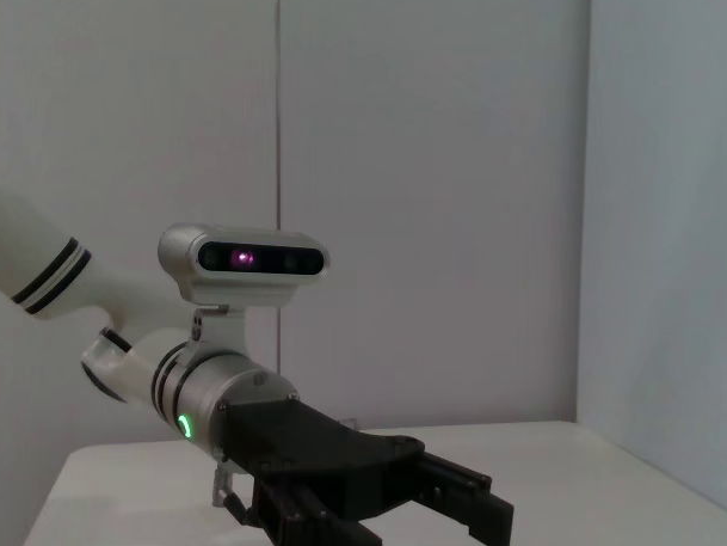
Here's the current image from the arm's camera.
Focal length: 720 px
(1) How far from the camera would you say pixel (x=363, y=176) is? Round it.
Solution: Looks like 76 centimeters.
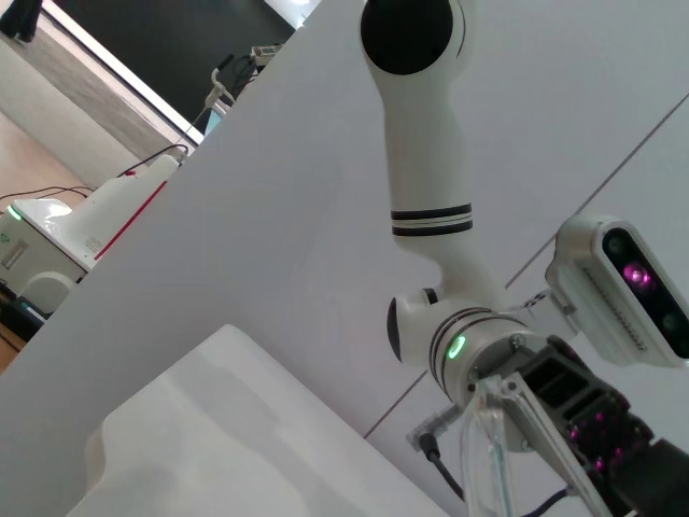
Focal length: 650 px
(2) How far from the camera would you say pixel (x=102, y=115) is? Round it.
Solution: Looks like 326 centimeters.
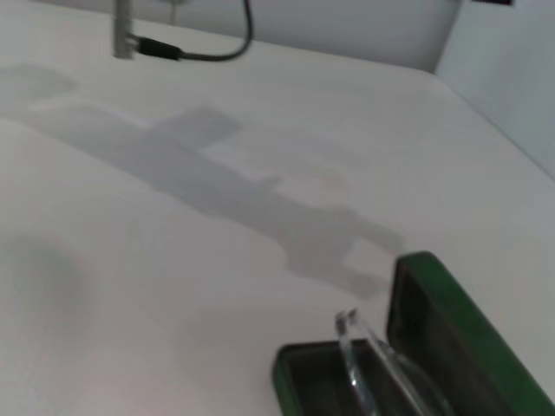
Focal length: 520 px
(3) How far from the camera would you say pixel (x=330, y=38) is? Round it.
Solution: Looks like 65 centimeters.
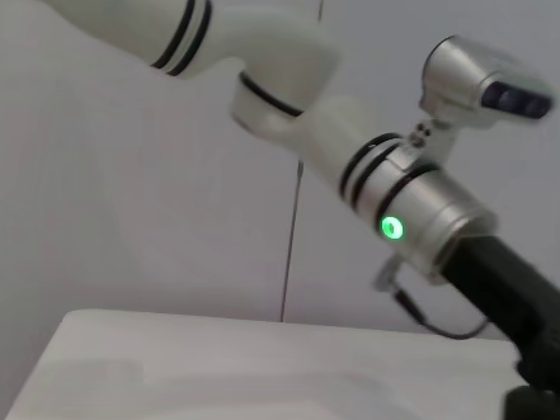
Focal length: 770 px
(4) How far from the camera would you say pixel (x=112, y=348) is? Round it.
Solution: Looks like 65 centimeters.
